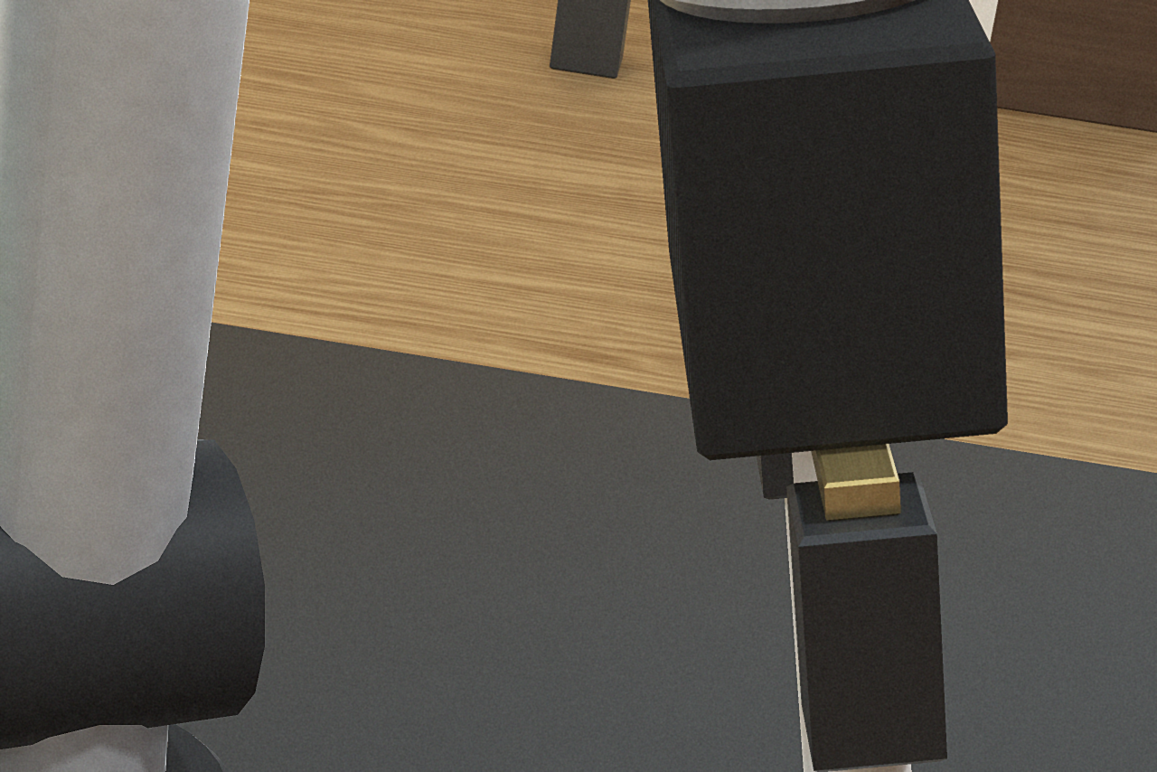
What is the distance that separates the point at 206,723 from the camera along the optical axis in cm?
105.3

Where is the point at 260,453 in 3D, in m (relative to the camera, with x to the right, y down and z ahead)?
(-0.135, 0.029, 1.247)

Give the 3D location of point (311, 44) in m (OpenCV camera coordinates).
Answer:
(-0.352, -0.449, 3.853)

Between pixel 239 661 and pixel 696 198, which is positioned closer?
pixel 696 198

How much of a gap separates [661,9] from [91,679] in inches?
19.85

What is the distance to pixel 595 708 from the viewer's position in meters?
1.096

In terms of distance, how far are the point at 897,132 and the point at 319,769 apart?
67.6cm

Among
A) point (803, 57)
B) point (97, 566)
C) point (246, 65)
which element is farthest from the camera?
point (246, 65)

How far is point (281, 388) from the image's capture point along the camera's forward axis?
4.285ft

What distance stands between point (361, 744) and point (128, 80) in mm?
341

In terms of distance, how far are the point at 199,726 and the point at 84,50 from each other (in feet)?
1.116

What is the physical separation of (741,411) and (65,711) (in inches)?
20.16

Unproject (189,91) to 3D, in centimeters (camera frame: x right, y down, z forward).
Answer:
(-10.6, -8.0, 80.0)

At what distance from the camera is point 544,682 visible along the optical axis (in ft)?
3.637

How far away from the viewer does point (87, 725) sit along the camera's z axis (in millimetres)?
896

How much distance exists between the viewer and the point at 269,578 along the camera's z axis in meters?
1.153

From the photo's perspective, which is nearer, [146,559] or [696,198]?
[696,198]

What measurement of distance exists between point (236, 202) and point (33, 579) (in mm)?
2500

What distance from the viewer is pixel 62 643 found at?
2.855 ft

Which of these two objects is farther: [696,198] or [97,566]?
[97,566]

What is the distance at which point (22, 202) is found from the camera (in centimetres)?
81.6

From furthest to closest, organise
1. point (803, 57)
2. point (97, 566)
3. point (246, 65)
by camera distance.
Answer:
point (246, 65) > point (97, 566) > point (803, 57)

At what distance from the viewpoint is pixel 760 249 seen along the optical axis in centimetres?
40.2
